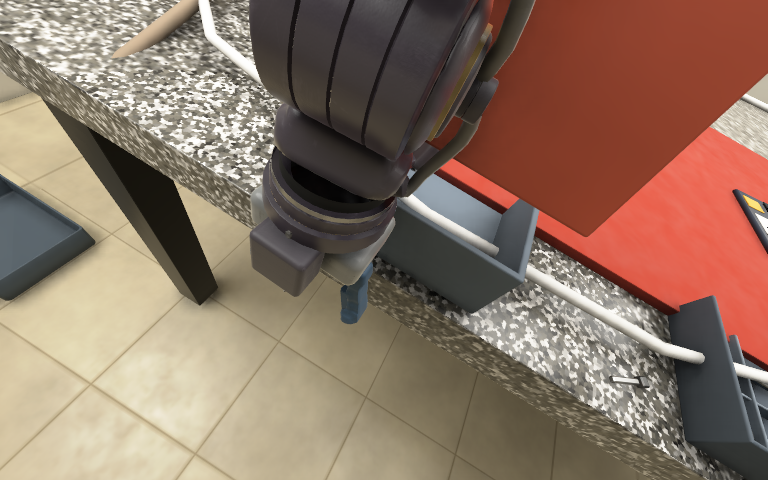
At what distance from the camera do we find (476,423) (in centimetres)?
90.9

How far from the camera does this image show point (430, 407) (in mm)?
896

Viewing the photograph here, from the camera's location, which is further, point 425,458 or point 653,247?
point 425,458

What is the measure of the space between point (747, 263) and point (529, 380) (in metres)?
0.419

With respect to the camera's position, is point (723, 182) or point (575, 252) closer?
point (575, 252)

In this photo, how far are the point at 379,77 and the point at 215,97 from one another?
310mm

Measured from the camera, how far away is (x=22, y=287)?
0.751 m

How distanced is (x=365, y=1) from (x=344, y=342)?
3.079 feet

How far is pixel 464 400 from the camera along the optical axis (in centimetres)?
93.5

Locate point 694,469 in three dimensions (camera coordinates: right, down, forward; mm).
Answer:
(256, 189, 246)

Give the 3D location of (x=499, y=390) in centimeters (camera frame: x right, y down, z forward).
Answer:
(38.1, 49.6, 98.5)

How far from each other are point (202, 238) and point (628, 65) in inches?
43.01

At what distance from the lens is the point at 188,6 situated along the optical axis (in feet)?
1.137

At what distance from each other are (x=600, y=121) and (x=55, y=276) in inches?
46.89

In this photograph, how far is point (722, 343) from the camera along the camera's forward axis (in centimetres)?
27.1

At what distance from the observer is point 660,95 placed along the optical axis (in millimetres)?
121

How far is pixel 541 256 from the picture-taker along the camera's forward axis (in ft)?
1.071

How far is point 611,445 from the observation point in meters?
0.279

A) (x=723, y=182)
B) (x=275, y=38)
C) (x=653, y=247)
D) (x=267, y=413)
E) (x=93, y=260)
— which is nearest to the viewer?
(x=275, y=38)

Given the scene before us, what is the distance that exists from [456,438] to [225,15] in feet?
3.553

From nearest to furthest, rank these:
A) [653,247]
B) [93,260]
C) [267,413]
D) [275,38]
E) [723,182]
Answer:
[275,38] < [653,247] < [723,182] < [267,413] < [93,260]

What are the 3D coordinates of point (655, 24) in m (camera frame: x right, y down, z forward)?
(0.102, -0.081, 0.113)
